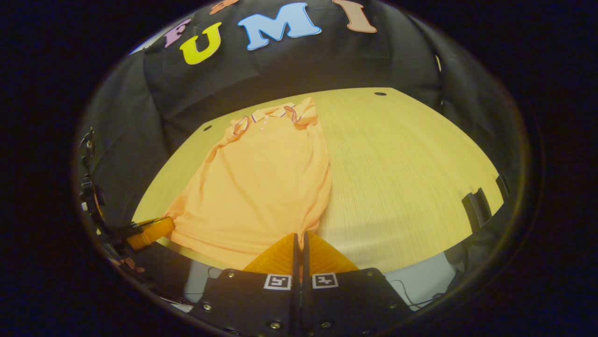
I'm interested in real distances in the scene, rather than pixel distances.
1. Length of the straight line joining point (266, 216) and point (305, 245)?
Around 10.3 cm
2. What distance is point (305, 245) from the camera at?
Around 11.6 cm
3. Let me know the depth of point (345, 70).
Around 50.4 cm
4. Give me the range from the camera to point (236, 195).
Around 24.5 cm
5. how far away is point (236, 195) from point (269, 133)
Around 22.3 cm
6. point (418, 114) vs point (352, 230), which is further away
Point (418, 114)
7. How far does the camera sit from point (269, 133)?
Around 38.8 cm
8. Compute the norm of the vector from point (352, 230) to point (418, 114).
Around 44.3 cm
